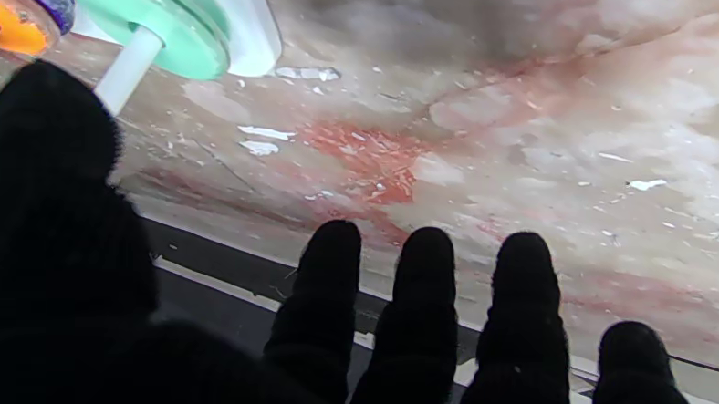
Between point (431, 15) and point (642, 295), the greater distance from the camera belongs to point (642, 295).
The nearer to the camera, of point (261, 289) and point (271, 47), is point (271, 47).
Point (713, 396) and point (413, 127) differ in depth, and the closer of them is point (413, 127).
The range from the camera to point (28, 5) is 179 millimetres.
